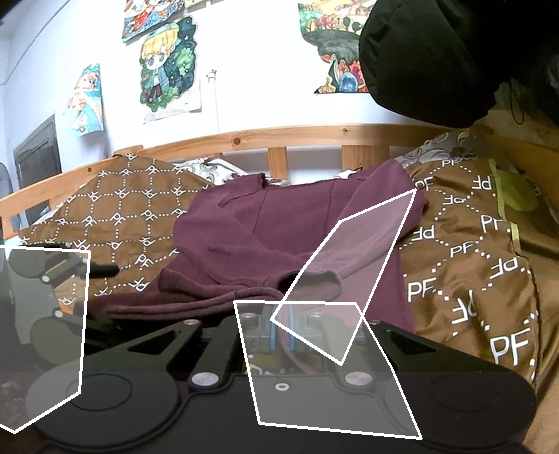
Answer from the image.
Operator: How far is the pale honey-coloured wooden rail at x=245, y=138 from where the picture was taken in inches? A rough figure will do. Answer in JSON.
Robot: {"estimate_in": 25}
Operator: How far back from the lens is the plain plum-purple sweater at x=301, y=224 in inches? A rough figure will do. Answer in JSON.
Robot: {"estimate_in": 16}
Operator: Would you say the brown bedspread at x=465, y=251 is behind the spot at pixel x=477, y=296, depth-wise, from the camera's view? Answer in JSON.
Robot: {"estimate": true}
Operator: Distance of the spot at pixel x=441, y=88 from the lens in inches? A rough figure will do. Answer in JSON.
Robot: {"estimate_in": 11}
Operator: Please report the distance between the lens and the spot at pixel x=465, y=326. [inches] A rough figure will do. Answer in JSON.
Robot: {"estimate_in": 7}
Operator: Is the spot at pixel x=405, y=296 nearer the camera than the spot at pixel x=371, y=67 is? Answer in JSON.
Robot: {"estimate": true}
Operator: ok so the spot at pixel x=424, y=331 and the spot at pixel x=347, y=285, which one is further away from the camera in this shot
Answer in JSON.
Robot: {"estimate": "spot at pixel x=347, y=285"}
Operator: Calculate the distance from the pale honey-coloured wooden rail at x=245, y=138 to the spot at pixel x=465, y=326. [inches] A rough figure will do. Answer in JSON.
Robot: {"estimate_in": 25}
